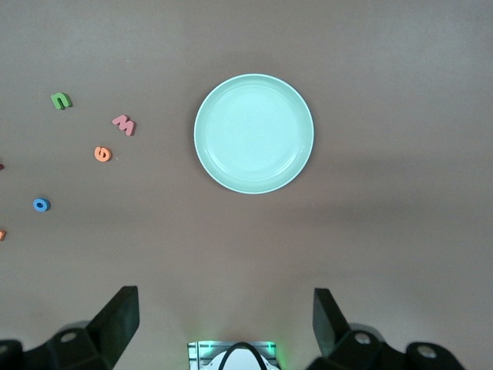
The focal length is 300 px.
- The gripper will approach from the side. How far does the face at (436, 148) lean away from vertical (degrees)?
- approx. 90 deg
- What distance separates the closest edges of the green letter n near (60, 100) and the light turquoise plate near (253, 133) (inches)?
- approx. 8.2 inches
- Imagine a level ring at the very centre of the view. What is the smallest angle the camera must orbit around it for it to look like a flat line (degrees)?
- approx. 72 deg
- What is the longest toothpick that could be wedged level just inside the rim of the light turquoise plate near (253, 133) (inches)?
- approx. 7.4 inches
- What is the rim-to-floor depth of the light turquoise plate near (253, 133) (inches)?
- approx. 0.8 inches
